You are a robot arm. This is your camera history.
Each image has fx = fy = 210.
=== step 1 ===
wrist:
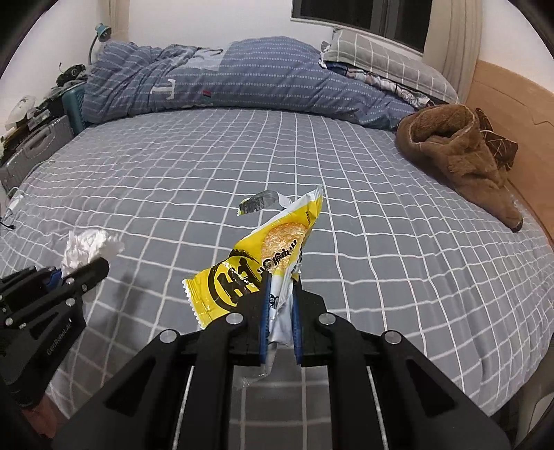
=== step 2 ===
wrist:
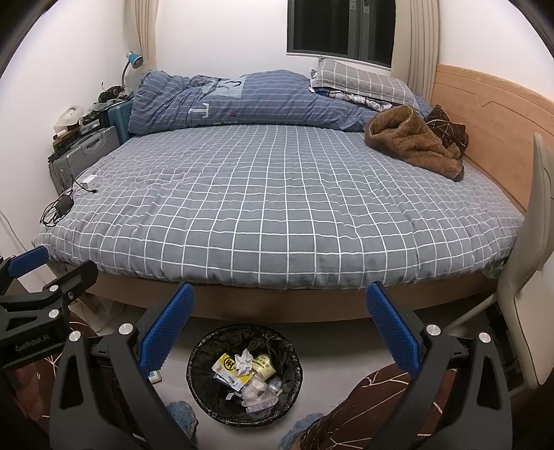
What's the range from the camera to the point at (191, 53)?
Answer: 105.0 cm
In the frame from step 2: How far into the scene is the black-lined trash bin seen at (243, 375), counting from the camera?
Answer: 51.0 cm
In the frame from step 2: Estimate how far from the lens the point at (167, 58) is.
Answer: 103.8 cm
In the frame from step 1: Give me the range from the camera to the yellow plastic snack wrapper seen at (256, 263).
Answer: 12.1 cm
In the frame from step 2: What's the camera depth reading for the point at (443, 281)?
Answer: 44.3 cm
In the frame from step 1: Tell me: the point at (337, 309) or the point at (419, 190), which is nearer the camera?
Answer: The point at (337, 309)
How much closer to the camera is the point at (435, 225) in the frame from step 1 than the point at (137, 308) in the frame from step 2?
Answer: 45.0 cm
